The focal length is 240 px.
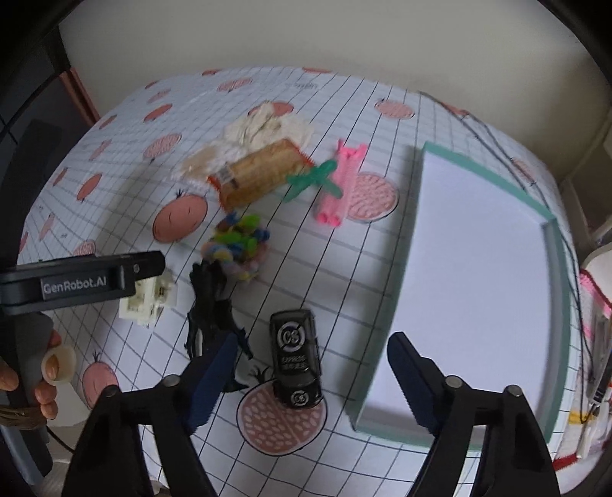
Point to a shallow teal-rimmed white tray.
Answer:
(554, 267)

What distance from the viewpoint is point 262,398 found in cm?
16.0

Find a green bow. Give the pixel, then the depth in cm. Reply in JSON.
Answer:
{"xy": [326, 171], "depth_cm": 20.4}

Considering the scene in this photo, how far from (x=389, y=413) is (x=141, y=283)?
0.233 meters

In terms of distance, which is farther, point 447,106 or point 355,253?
point 447,106

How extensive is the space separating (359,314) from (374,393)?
2.58 inches

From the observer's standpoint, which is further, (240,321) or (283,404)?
(240,321)

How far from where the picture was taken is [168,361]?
170 millimetres

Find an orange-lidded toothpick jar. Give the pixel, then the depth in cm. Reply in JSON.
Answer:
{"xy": [260, 175], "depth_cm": 21.5}

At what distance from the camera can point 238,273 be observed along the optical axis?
0.181 metres

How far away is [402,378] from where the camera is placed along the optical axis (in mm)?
86

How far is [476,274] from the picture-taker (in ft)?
0.626

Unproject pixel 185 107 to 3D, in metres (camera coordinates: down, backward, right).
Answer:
(-0.327, -0.342, -0.252)

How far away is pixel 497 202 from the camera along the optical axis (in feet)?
0.740

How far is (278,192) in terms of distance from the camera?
0.769 feet

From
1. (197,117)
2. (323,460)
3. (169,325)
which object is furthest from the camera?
(197,117)

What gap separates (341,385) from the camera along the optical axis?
163 millimetres

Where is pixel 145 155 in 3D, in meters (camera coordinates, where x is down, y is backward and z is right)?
(-0.190, -0.286, -0.273)

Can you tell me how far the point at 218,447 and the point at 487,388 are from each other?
9.47 inches

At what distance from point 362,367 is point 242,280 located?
0.403 feet
